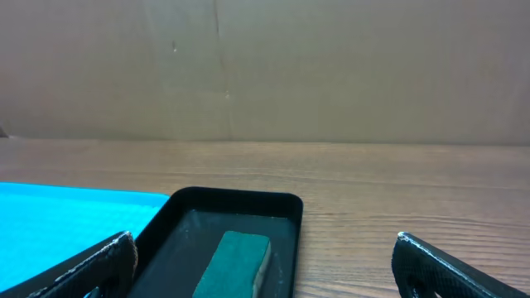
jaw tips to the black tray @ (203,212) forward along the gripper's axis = 258 mm
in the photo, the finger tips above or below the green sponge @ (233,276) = above
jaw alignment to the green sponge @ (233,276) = left 30 mm, down 157 mm
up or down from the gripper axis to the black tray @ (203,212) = down
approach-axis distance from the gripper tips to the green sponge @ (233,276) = 117 mm
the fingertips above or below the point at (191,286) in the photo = above
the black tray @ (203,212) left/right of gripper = left
